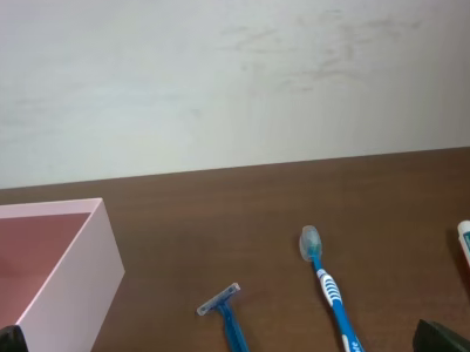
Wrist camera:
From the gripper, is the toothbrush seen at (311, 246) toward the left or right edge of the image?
Right
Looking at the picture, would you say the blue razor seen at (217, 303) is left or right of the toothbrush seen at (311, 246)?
Left
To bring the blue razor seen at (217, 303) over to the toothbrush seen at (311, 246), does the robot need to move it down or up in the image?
Up
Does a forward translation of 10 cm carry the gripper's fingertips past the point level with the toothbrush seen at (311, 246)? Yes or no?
No
